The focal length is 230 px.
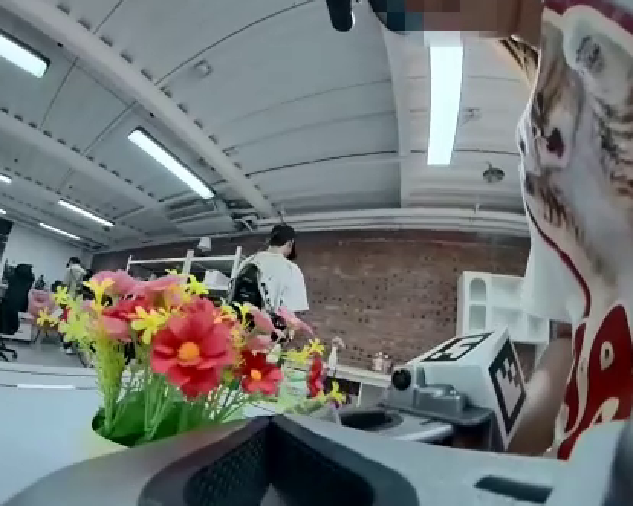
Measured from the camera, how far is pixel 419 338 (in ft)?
8.64

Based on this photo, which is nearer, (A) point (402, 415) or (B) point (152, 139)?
(A) point (402, 415)

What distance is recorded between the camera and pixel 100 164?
2659 millimetres

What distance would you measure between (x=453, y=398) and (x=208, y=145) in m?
2.95

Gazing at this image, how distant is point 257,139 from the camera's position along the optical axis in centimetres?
252.0

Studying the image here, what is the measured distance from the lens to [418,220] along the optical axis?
296.3cm

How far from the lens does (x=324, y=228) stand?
339.8cm

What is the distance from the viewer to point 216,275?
318.0 cm

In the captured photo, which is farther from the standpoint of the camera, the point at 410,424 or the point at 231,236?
the point at 231,236

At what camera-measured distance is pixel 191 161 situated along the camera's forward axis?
2.84 meters

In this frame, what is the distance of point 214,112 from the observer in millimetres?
2143

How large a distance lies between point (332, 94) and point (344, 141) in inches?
22.79

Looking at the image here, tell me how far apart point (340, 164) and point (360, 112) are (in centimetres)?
67.6

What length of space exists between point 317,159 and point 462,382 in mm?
2891

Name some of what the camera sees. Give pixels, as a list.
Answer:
- flowers (175, 350)

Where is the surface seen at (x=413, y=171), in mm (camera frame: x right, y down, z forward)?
(1132, -954, 2708)

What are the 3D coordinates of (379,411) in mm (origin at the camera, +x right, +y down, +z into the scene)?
(59, 130, 167)

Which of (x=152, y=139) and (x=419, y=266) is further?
(x=419, y=266)
